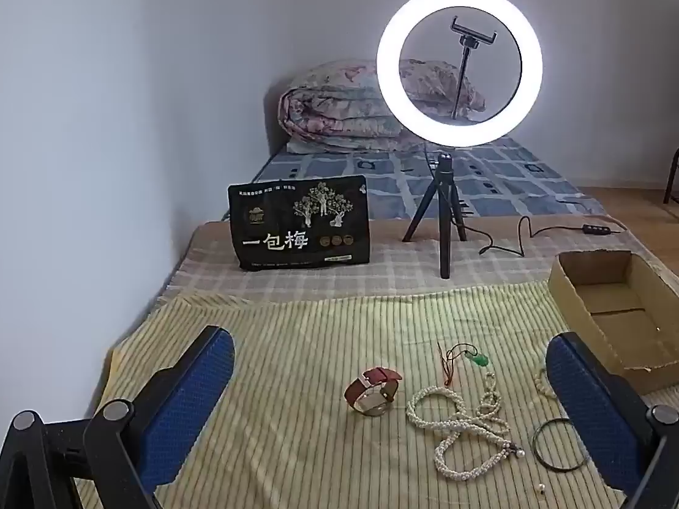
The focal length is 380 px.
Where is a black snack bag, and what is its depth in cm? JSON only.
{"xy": [308, 223], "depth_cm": 61.8}
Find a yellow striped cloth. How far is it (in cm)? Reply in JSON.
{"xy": [291, 486], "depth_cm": 28.6}
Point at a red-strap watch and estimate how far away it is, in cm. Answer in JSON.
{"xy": [383, 386], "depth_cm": 37.3}
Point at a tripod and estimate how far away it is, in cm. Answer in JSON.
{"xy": [444, 185], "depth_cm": 62.6}
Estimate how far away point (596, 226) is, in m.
0.765
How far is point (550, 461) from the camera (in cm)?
30.3
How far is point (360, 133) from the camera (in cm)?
130.8
